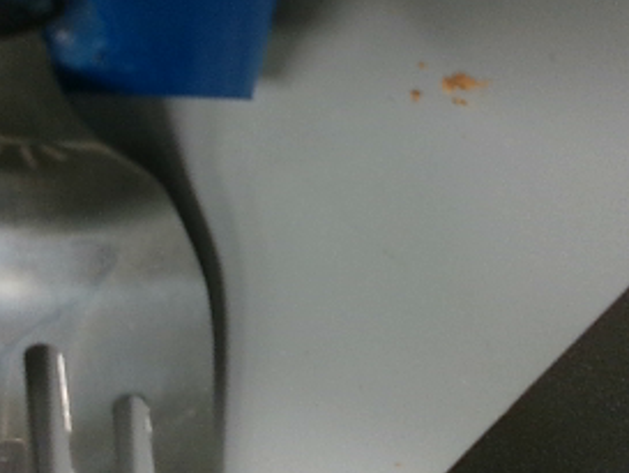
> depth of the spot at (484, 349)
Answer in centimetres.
10.7
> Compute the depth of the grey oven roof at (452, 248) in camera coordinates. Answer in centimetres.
10.1
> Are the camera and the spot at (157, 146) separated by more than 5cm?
yes
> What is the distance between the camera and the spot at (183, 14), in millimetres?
61
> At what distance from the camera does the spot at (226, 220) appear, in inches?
3.7
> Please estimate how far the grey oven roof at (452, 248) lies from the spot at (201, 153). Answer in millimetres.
38
